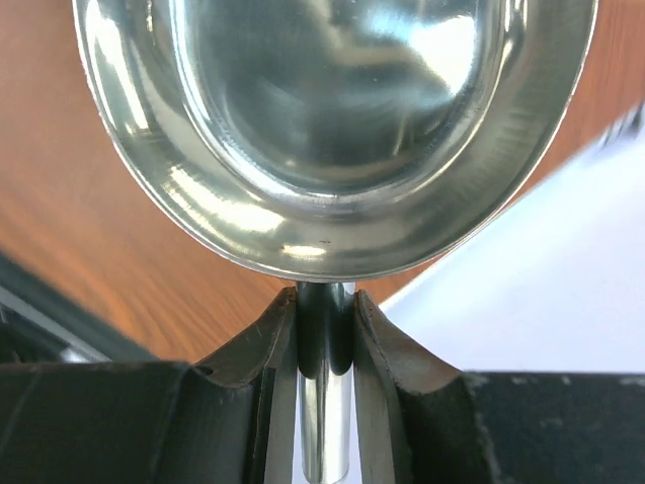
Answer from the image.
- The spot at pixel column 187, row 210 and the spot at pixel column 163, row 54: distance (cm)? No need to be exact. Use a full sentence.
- The spot at pixel column 187, row 210 and the spot at pixel column 163, row 54 are 4 cm apart.
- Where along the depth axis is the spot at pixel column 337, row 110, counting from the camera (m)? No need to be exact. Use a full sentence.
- The spot at pixel column 337, row 110 appears at a camera distance of 0.12 m.
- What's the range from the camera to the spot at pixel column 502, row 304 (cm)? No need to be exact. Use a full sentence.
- Measured from the camera, the spot at pixel column 502, row 304 is 50 cm away.
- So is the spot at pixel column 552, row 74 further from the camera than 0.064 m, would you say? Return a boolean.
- true
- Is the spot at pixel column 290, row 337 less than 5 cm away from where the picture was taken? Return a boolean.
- false
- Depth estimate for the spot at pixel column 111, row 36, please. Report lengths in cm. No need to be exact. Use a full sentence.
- In camera coordinates, the spot at pixel column 111, row 36 has a depth of 10 cm.
